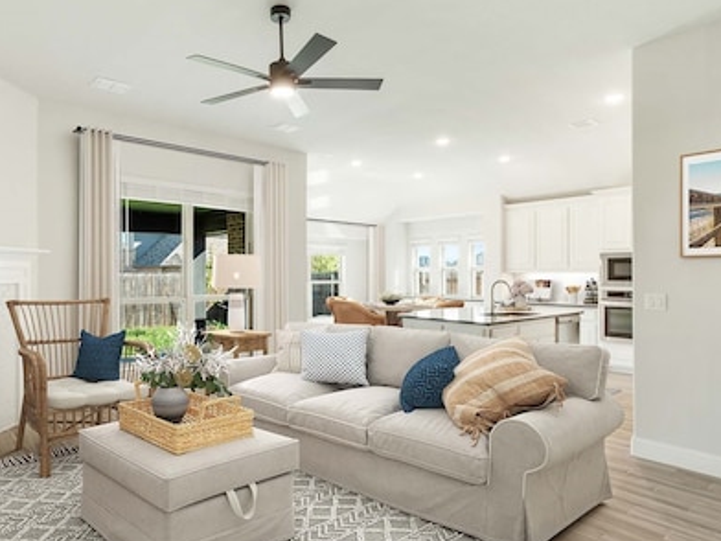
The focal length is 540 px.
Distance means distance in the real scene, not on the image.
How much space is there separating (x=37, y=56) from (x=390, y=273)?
7.42 meters

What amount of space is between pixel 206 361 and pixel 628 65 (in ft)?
12.0

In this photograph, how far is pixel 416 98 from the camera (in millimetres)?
4779

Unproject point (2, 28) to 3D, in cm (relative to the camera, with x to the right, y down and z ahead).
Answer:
(-219, -148, 309)

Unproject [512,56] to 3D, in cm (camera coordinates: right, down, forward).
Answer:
(102, -148, 396)

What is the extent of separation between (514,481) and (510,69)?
302 centimetres

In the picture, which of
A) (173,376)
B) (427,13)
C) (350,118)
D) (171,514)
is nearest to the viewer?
(171,514)

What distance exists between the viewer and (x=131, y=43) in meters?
3.40

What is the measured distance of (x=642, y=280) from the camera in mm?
3887

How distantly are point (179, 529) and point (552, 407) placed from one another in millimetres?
1781

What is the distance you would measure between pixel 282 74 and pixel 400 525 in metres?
2.43

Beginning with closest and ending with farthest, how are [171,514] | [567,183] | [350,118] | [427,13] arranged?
[171,514] → [427,13] → [350,118] → [567,183]

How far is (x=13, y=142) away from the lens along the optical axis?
3.99 meters

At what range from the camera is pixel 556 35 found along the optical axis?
3658 mm

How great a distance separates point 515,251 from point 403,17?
586cm

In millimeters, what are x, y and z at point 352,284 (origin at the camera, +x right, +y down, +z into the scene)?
(-192, 262, 10047)

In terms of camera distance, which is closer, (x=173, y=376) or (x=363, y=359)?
(x=173, y=376)

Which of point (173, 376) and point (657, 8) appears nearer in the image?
point (173, 376)

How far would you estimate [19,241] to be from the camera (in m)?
4.02

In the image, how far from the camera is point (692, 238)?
3.67m

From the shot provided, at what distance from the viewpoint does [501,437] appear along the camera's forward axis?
8.02 feet

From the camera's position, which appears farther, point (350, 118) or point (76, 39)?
point (350, 118)

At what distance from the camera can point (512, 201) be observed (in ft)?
28.8
